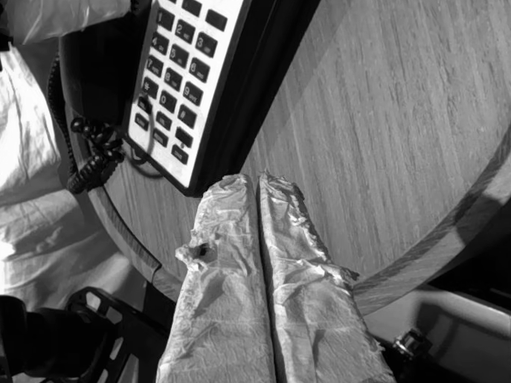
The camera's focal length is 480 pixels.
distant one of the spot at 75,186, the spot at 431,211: the spot at 75,186
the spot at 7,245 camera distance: 60.3 cm
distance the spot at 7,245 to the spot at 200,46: 46.2 cm
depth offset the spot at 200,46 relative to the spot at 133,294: -47.4 cm
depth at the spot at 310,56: 29.5 cm
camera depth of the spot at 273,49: 28.6 cm
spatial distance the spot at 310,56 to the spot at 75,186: 24.6 cm
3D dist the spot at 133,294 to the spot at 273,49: 57.8 cm
